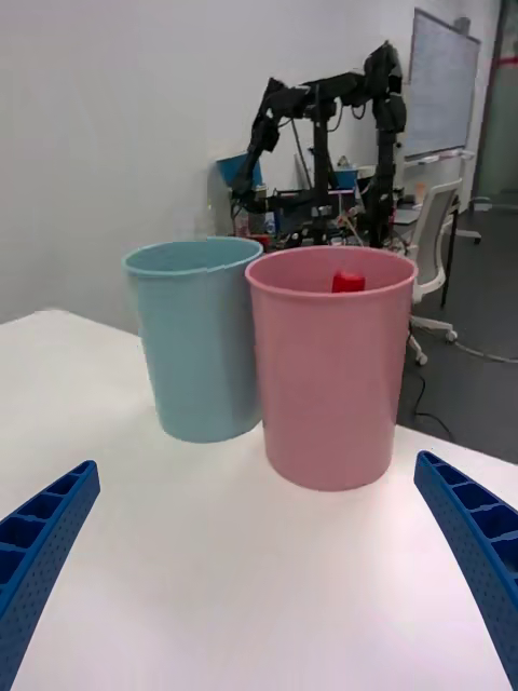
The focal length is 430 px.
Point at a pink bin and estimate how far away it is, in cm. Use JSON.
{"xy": [329, 387], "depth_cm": 38.3}
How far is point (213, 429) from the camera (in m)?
0.521
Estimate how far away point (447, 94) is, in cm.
346.6
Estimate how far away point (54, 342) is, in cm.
82.9
